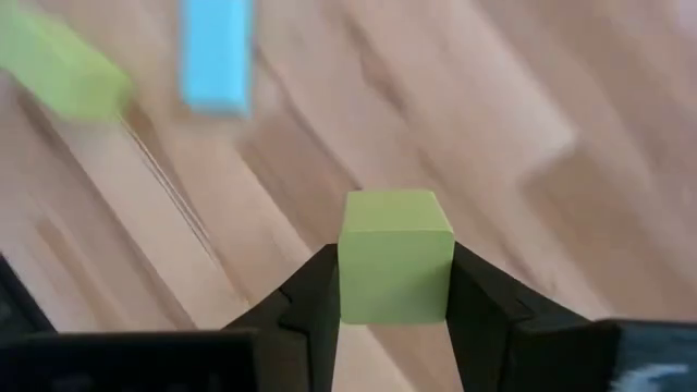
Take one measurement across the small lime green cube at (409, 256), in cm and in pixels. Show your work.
Actual span ≈ 2.9 cm
Edge pixels: (338, 256), (452, 256)
Span in the image = 452 − 338 = 114 px
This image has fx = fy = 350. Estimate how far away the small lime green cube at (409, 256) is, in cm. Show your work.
Depth = focal length × actual span ÷ span in the image = 350 × 2.9 ÷ 114 = 8.9 cm
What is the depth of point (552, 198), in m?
0.157
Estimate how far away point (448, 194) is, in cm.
16.6
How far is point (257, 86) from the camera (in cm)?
17.9
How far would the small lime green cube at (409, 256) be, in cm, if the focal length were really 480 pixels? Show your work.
Depth = focal length × actual span ÷ span in the image = 480 × 2.9 ÷ 114 = 12.2 cm
